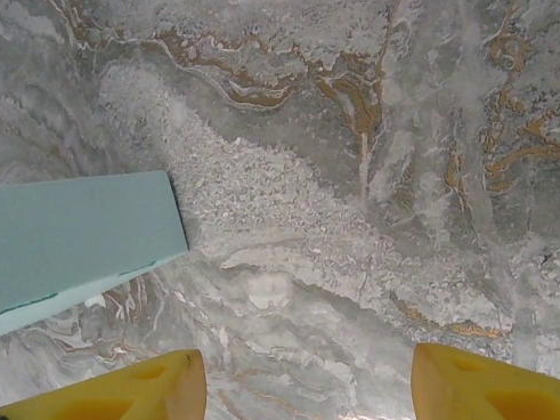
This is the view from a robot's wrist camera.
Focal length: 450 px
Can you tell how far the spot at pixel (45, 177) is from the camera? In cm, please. Around 29.0 centimeters
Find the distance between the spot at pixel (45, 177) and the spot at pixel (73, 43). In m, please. Around 0.087 meters
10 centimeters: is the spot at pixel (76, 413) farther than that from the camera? No
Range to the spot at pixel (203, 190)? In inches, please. Around 8.1 inches
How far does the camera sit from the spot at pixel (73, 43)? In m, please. Around 0.257 meters
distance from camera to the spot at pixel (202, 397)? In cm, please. Around 9.5 centimeters
